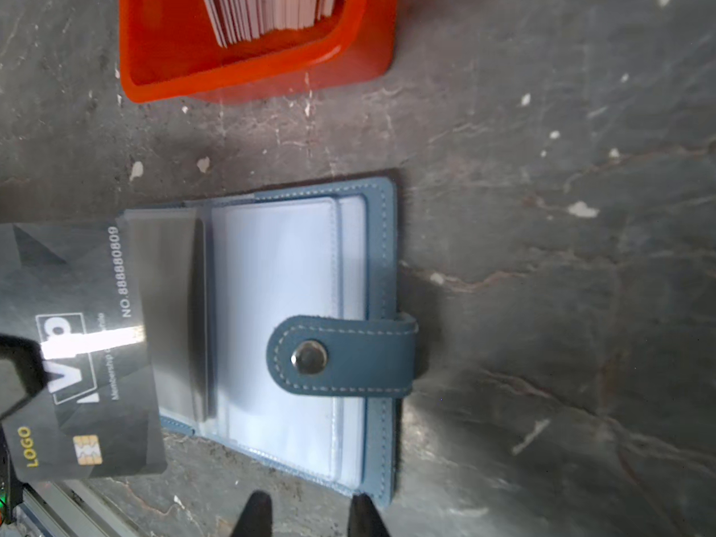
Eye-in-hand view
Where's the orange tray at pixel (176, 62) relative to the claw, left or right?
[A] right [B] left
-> B
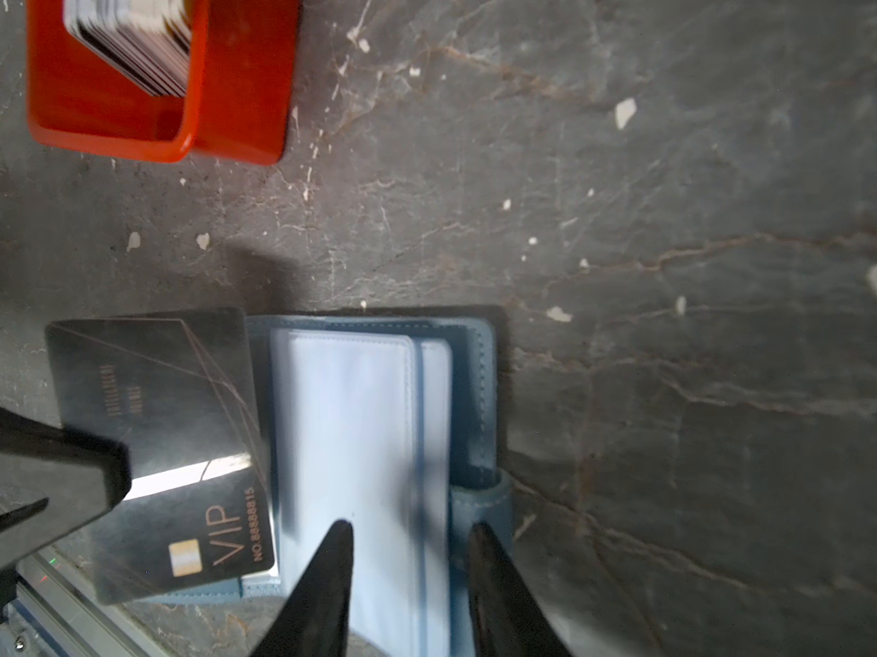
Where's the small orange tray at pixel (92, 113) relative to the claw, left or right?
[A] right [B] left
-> B
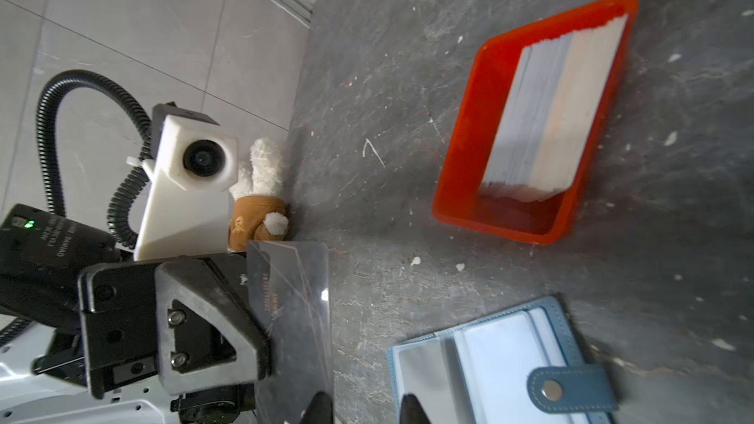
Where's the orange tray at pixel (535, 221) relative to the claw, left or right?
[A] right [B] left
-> A
